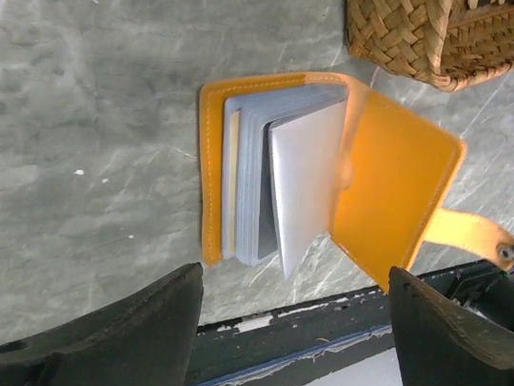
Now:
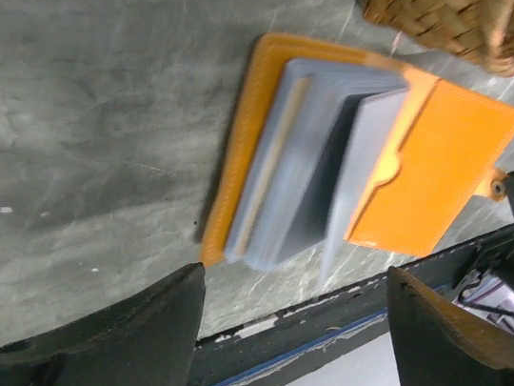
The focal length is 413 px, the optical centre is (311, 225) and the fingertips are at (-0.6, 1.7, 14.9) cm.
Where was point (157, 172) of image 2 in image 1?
[189, 157]
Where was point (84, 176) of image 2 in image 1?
[137, 153]
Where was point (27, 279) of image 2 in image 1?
[80, 235]
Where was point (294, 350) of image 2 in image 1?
[286, 356]
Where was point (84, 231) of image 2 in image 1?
[129, 199]
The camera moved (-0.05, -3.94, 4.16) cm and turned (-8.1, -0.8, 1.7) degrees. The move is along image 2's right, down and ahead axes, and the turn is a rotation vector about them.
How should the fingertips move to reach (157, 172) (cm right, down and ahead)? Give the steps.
Same point in image 1: (189, 157)
Lens distortion: small
Corrected for the turn = (189, 157) rotated by (8.1, 0.8, -1.7) degrees = (188, 99)
Disparity in y = 99 − 172 = -73 px
Pixels from centre = 99 − 225 = -126 px
Depth = (focal length × move down − pixels from centre × move ahead) ÷ disparity = (413 × (-3.94) − (-126) × 4.16) ÷ (-73) = (-1627.22 − (-524.16)) ÷ (-73) = -1103.06 ÷ (-73) = 15.1 cm
Right of the camera = (x − centre x) × depth ÷ focal length = (157 − 311) × 15.1 ÷ 413 = -5.6 cm
Down from the camera = (y − centre y) × depth ÷ focal length = (172 − 225) × 15.1 ÷ 413 = -1.9 cm
Offset = (right, down, depth) − fingertips = (-5.6, -1.9, 15.1) − (-0.6, 1.7, 14.9) = (-5.0, -3.6, 0.2) cm
Between the fingers? no
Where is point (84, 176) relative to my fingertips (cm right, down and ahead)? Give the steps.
Same point in image 1: (137, 153)
Lens distortion: small
Corrected for the turn = (137, 153) rotated by (8.1, 0.8, -1.7) degrees = (135, 97)
Disparity in y = 97 − 176 = -79 px
Pixels from centre = 97 − 225 = -128 px
Depth = (focal length × move down − pixels from centre × move ahead) ÷ disparity = (413 × (-3.94) − (-128) × 4.16) ÷ (-79) = (-1627.22 − (-532.48)) ÷ (-79) = -1094.74 ÷ (-79) = 13.9 cm
Right of the camera = (x − centre x) × depth ÷ focal length = (84 − 311) × 13.9 ÷ 413 = -7.6 cm
Down from the camera = (y − centre y) × depth ÷ focal length = (176 − 225) × 13.9 ÷ 413 = -1.6 cm
Offset = (right, down, depth) − fingertips = (-7.6, -1.6, 13.9) − (-0.6, 1.7, 14.9) = (-7.0, -3.3, -1.0) cm
Between the fingers? no
